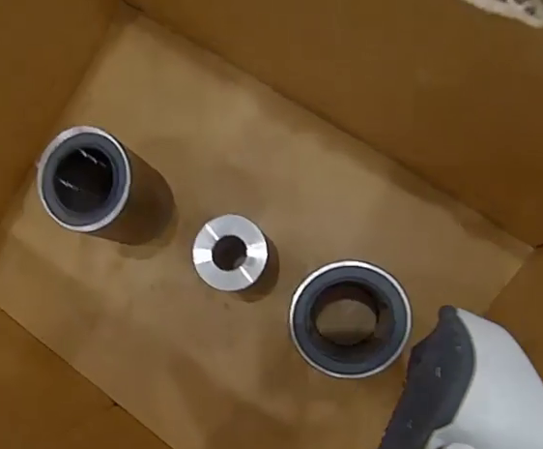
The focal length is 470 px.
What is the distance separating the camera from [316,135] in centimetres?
28.6

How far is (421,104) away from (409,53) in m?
0.03

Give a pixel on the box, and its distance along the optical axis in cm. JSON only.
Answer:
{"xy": [459, 136], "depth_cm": 20.7}

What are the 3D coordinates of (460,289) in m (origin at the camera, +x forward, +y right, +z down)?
(0.262, 0.103, 0.036)

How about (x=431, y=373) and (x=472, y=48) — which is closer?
(x=431, y=373)

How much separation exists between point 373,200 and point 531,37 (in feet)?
0.48

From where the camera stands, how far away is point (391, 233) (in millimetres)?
272

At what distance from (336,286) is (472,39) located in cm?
10.4

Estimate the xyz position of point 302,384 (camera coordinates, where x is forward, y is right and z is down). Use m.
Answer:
(0.264, 0.018, 0.094)

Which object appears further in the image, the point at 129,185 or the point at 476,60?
the point at 129,185

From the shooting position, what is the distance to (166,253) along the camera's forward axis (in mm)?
287

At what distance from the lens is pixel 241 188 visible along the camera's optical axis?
0.943 feet

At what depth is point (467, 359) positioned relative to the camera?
0.289 feet

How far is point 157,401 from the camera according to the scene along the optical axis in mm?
272

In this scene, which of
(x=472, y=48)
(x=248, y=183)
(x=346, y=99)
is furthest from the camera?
(x=248, y=183)

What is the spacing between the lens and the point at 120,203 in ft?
0.73

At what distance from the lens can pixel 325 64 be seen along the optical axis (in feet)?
0.74

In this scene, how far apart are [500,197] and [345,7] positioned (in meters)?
0.12
